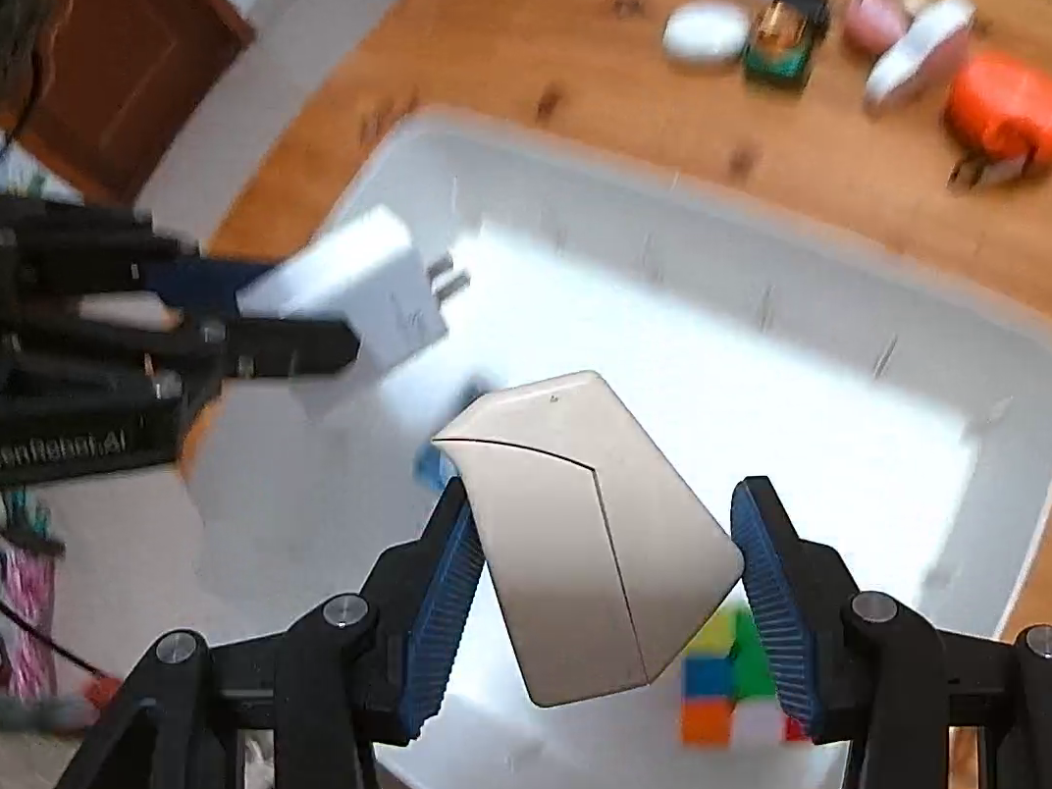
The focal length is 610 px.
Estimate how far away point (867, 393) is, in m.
0.259
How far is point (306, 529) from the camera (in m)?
0.290
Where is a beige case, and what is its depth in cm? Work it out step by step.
Location: (610, 560)
Endpoints: (488, 568), (692, 491)
Size in pixels = sqrt((692 - 488)^2 + (568 - 491)^2) = 218 px
Actual size: about 3.9 cm
Depth = focal length * actual size / size in pixels = 610 * 3.9 / 218 = 10.9 cm
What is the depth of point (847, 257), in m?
0.198
